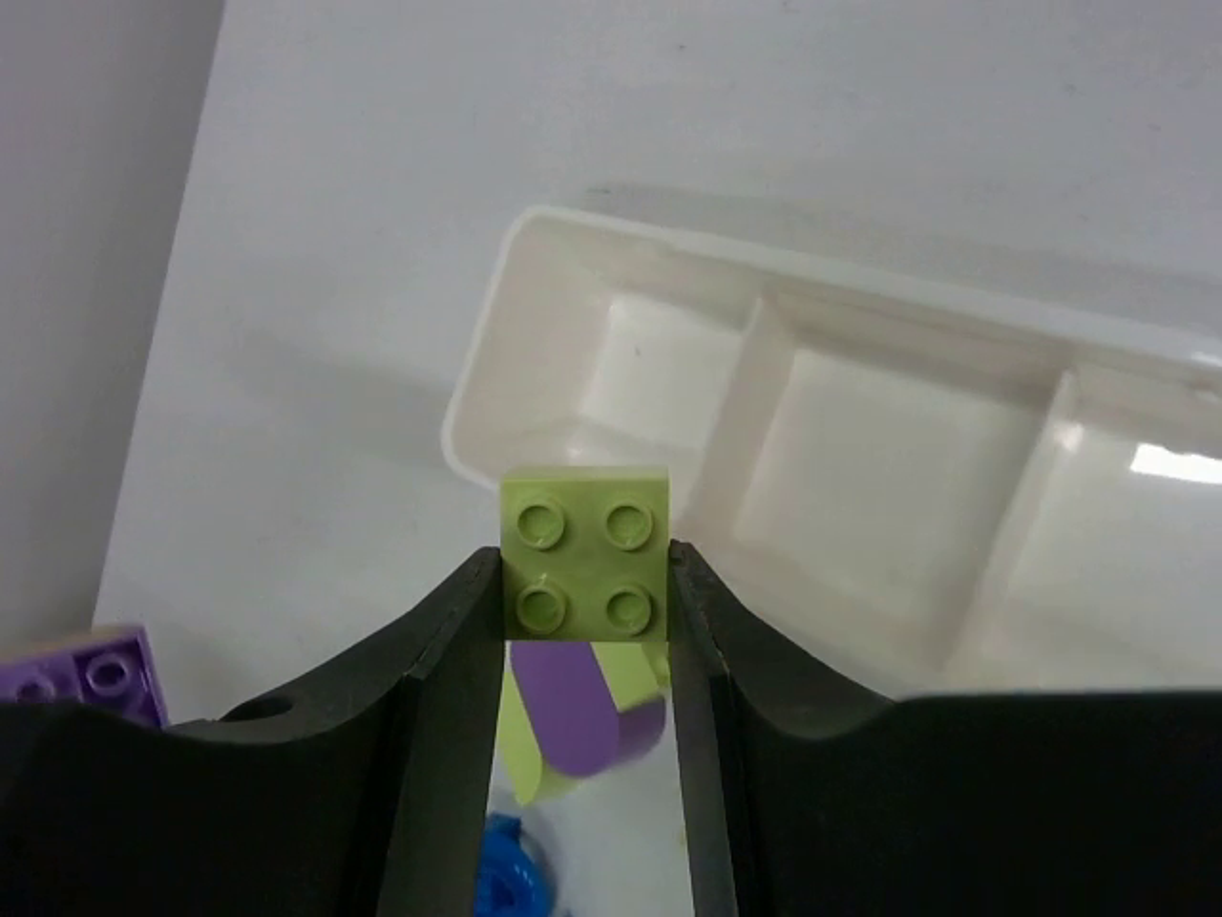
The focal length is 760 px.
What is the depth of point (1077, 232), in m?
0.216
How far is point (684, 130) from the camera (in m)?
0.298
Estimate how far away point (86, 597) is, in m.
0.623
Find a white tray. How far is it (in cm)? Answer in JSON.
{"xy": [951, 486], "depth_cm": 22.4}
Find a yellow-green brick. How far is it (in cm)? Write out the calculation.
Location: (583, 530)
Edge pixels: (585, 469), (585, 639)
Span in the image = 639 - 469 = 170 px
True span ~ 3.1 cm
Distance = focal length * true span / span in the image = 760 * 3.1 / 170 = 13.9 cm
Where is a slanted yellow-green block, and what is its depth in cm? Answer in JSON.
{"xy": [531, 778], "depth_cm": 27.2}
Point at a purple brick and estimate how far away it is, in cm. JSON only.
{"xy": [104, 667], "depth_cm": 18.4}
